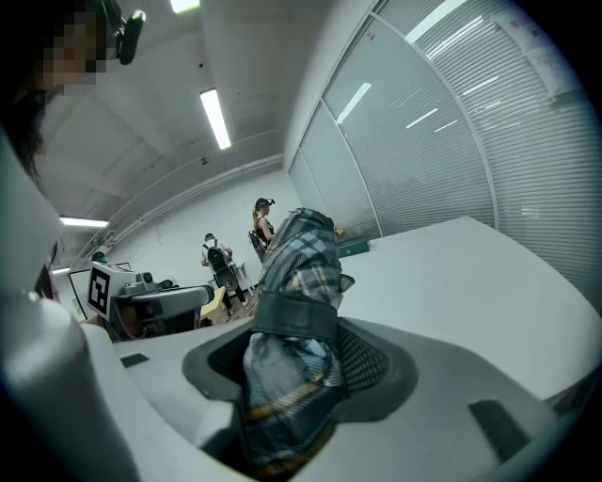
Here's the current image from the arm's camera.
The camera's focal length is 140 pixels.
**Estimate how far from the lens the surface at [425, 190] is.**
Around 0.83 metres

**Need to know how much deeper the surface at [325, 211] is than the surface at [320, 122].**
Around 0.97 metres

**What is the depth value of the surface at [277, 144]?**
Around 3.11 metres

